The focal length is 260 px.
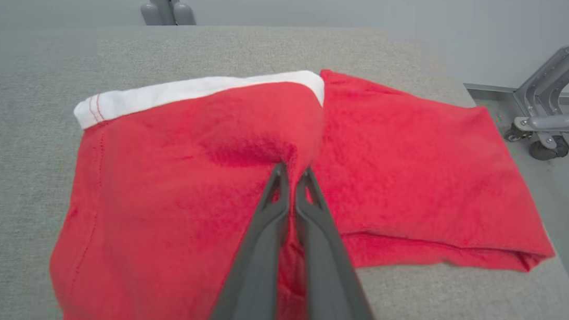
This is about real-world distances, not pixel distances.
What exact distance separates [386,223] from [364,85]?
127mm

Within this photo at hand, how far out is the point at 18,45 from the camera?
260 millimetres

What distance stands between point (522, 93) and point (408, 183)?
0.91 m

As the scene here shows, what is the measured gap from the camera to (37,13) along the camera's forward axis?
0.53 m

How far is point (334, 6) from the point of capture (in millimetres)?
556

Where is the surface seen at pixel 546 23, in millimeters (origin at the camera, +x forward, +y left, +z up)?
(576, -665, 347)

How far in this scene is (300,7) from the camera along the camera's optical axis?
1.830ft

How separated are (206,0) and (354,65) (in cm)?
43.9

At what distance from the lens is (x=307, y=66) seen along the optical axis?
26.1 cm

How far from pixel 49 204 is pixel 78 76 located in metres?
0.13

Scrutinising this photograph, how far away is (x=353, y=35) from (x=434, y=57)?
0.10 metres

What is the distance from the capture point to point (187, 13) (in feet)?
1.84

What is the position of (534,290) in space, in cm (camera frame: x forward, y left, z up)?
(17.0, -18.3, -9.6)

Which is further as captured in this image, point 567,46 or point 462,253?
point 567,46

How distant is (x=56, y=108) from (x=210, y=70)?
133mm

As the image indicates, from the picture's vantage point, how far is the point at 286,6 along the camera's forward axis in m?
0.56

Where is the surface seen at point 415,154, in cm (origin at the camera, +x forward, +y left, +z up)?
(19.6, -10.3, 0.5)

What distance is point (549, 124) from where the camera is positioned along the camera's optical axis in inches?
26.16

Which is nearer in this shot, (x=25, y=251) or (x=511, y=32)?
(x=25, y=251)

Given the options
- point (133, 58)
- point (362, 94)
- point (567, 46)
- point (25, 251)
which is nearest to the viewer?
point (25, 251)

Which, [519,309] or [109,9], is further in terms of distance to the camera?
[109,9]

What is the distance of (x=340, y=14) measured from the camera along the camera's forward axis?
0.57 meters

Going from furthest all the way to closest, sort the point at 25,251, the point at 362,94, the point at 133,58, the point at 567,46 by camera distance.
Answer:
the point at 567,46, the point at 133,58, the point at 362,94, the point at 25,251
